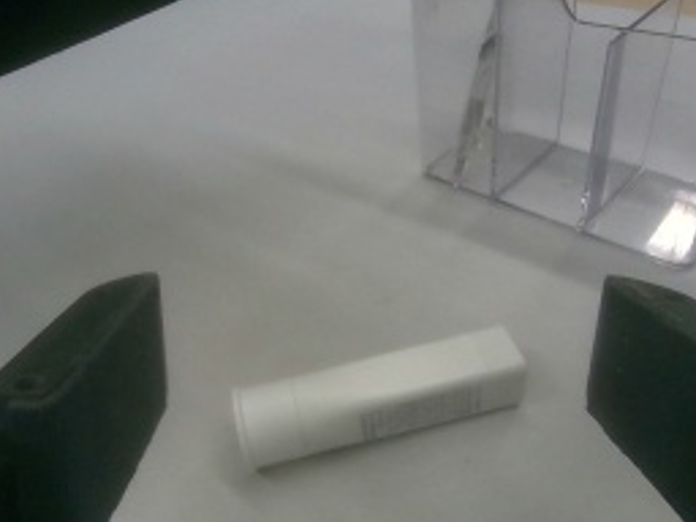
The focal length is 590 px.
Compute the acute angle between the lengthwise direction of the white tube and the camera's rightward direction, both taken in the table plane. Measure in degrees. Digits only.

15

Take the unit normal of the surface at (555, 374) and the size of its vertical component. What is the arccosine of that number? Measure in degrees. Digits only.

0

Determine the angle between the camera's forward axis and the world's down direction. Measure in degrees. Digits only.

49

